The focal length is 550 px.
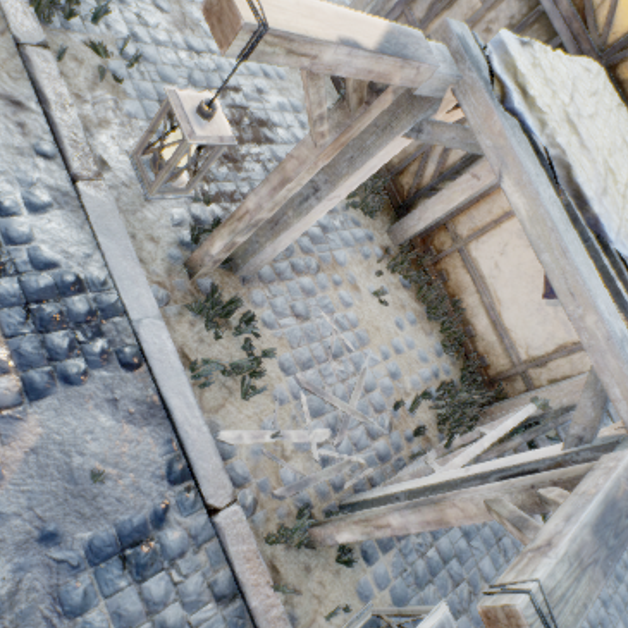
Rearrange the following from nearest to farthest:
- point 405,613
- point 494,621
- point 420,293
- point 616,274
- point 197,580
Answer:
point 494,621, point 405,613, point 616,274, point 197,580, point 420,293

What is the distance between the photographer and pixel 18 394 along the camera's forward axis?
13.1ft

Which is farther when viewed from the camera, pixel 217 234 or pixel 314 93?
pixel 217 234

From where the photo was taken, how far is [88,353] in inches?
174

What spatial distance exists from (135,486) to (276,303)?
2.37m

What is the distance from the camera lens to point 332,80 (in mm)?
8223

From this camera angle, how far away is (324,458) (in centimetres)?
543

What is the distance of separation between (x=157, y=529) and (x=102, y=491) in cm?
51

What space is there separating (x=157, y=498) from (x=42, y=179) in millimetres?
2851

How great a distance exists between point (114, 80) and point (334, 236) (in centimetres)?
294

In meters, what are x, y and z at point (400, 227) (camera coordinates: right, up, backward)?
(1.17, 1.15, -7.44)

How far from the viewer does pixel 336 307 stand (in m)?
6.40

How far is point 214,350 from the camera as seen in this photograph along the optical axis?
5.15 meters

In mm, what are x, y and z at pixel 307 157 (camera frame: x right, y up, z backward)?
(-45, 1113, -3956)

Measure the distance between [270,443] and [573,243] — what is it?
10.2 feet

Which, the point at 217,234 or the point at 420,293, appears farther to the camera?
the point at 420,293

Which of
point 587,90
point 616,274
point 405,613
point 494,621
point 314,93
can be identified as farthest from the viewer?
point 587,90

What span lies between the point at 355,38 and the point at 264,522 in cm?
381

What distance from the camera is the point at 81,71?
217 inches

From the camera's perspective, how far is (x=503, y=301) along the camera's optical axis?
708 cm

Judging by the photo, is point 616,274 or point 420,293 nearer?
point 616,274

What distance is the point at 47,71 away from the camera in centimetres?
519

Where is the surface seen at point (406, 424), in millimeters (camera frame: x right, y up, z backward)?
(1085, -1284, -6343)
